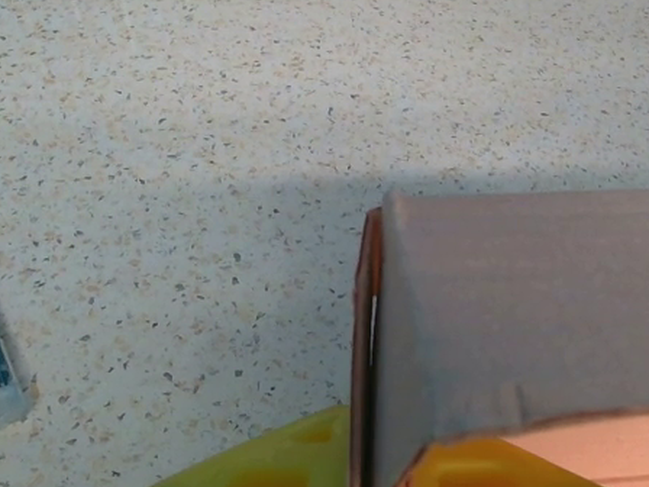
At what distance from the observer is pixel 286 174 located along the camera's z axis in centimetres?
27.5

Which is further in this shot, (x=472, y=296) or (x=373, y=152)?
(x=373, y=152)

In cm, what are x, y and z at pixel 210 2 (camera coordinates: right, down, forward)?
(-7.0, -14.9, 35.0)

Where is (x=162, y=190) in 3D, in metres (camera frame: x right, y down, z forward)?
(-0.074, -0.024, 0.265)

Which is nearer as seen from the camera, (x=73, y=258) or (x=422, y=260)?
(x=422, y=260)

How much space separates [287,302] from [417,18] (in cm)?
22.3

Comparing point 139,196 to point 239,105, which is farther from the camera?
point 239,105

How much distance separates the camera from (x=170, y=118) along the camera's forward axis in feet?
0.954

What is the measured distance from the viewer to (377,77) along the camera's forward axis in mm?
321

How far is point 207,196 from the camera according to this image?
0.264 meters

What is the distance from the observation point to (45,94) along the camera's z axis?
0.294m

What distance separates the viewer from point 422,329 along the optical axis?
6.4 cm

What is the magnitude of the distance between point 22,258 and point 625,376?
23.9 cm

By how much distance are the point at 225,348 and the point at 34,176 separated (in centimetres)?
12.5

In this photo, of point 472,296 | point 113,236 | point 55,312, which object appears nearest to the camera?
point 472,296

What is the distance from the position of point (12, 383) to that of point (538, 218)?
0.194m

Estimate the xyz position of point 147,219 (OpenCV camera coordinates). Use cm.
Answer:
(-7.8, -1.1, 25.5)

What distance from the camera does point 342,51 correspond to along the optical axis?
0.332 metres

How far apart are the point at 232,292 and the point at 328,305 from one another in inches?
1.57

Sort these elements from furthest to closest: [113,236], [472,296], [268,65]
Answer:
1. [268,65]
2. [113,236]
3. [472,296]

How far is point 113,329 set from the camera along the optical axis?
22.5cm

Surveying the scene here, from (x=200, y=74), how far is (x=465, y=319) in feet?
0.915

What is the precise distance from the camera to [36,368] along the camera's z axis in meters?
0.214
